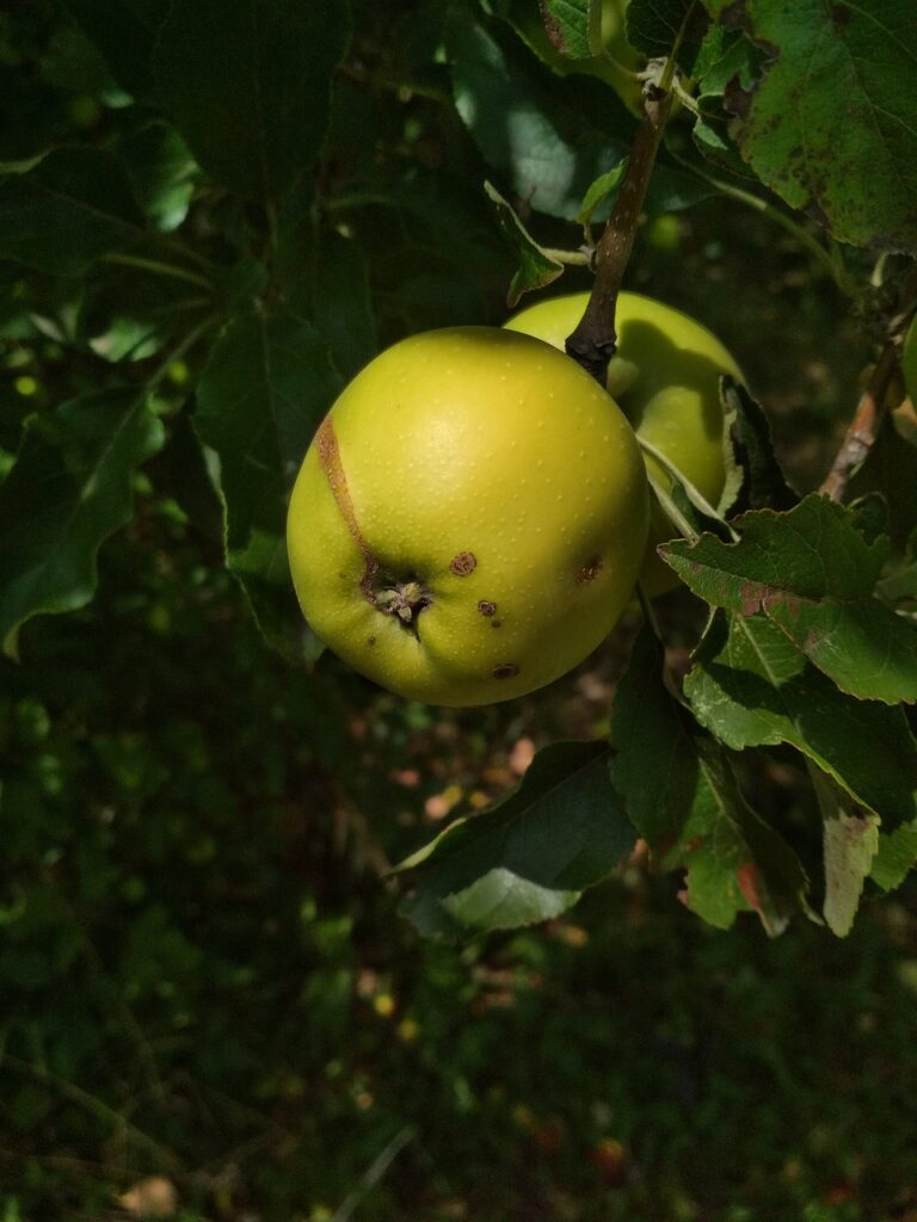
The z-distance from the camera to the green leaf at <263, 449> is 36 cm.
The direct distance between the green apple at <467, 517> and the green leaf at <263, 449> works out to 8 cm.
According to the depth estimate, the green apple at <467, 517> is 30 cm from the camera.
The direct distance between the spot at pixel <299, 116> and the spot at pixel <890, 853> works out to 20 cm.
